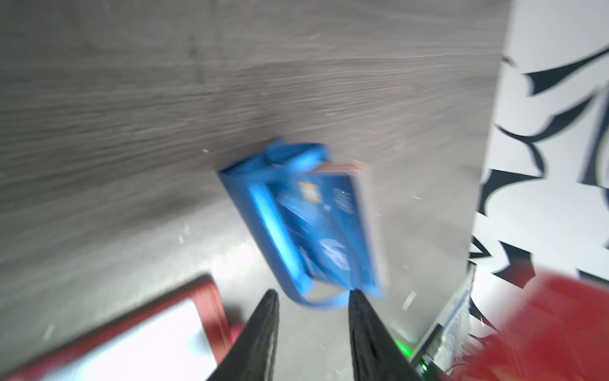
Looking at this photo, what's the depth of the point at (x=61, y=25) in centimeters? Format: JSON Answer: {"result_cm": 7.5}
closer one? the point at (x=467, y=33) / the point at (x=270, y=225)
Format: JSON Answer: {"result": "point at (x=270, y=225)"}
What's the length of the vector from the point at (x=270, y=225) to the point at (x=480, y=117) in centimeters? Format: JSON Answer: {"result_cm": 42.8}
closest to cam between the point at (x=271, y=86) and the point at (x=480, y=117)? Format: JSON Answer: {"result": "point at (x=271, y=86)"}
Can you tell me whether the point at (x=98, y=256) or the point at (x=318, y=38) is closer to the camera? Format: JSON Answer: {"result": "point at (x=98, y=256)"}
